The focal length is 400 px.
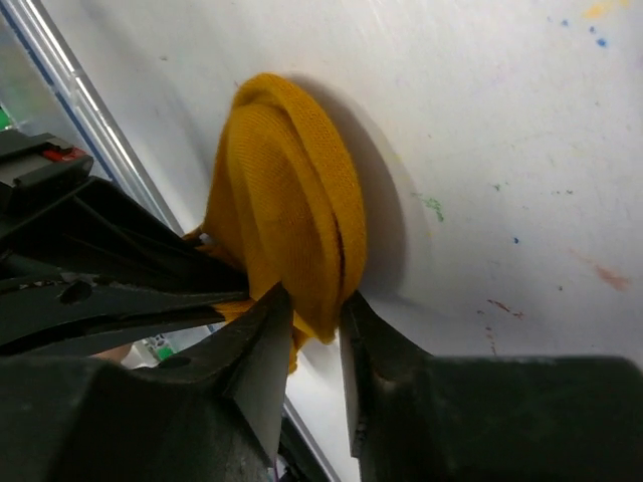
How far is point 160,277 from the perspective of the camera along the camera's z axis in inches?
6.11

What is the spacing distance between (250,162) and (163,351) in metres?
0.745

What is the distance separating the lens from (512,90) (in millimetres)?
70

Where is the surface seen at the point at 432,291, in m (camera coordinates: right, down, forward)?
(0.030, 0.016, 0.116)

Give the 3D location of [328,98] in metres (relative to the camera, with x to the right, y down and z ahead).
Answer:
(0.000, -0.037, 0.105)

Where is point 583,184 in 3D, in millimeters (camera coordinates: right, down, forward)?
(45, -10, 70)

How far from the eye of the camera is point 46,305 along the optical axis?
110 mm

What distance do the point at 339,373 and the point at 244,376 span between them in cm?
14.1

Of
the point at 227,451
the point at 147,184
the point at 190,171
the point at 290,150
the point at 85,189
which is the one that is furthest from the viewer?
the point at 147,184

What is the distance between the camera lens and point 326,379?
0.226 metres

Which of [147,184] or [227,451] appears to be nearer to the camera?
[227,451]

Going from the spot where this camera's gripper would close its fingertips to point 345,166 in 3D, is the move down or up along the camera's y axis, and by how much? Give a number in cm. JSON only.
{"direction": "up", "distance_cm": 3.8}

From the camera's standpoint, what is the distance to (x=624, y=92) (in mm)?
59

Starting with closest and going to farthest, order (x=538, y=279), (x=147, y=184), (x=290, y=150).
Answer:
(x=538, y=279)
(x=290, y=150)
(x=147, y=184)

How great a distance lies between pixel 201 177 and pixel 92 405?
0.175 metres

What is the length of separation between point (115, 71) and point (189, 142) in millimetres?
67

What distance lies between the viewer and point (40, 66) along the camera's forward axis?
295 millimetres

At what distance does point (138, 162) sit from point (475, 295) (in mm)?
243

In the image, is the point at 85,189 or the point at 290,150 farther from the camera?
the point at 85,189

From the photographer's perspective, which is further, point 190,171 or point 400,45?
point 190,171

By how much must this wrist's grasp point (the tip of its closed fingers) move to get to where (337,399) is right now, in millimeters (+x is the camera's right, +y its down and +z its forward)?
(10, 75, 81)

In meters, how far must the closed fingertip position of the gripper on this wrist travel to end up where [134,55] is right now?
0.135

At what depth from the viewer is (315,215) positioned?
0.111 meters

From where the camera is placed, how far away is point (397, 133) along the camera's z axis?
94 millimetres

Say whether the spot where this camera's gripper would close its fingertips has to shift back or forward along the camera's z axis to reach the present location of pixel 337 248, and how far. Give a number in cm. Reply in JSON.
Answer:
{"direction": "back", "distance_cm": 3.6}

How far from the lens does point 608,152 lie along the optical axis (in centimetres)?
6.4
